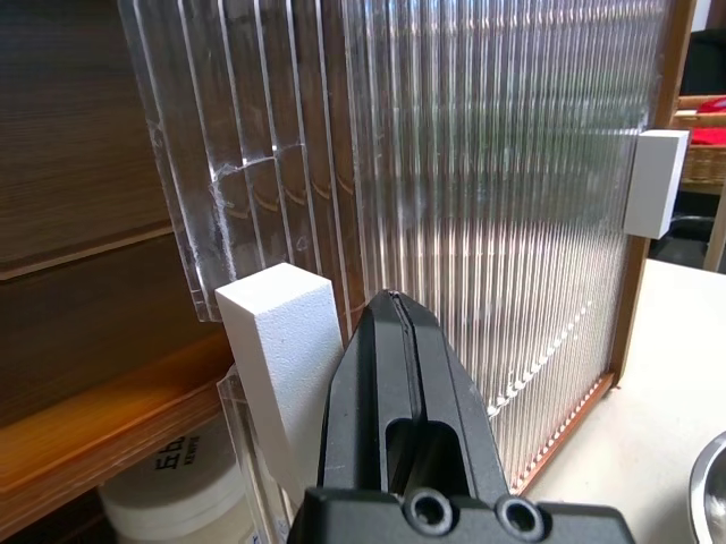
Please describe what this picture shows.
A black gripper is positioned beside a white rectangular block on a clear ribbed panel, with a dark wooden cabinet to the left and a pale work surface to the right.
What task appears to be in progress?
The gripper appears to be approaching a white block-shaped handle, possibly to move the transparent panel.
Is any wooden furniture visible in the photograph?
Yes, wooden furniture is visible.
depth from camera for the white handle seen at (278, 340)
8.4 centimetres.
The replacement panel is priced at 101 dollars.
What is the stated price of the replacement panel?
101 dollars
